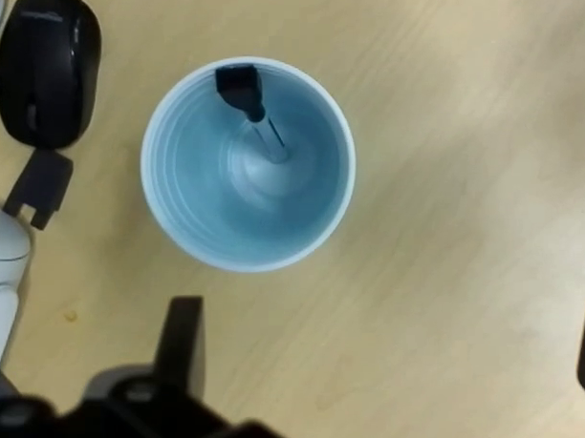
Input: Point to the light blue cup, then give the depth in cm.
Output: <238, 195>, 42.6 cm
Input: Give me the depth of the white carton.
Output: No white carton in view, so I can't say.
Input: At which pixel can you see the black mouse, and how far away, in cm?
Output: <48, 71>, 41.2 cm
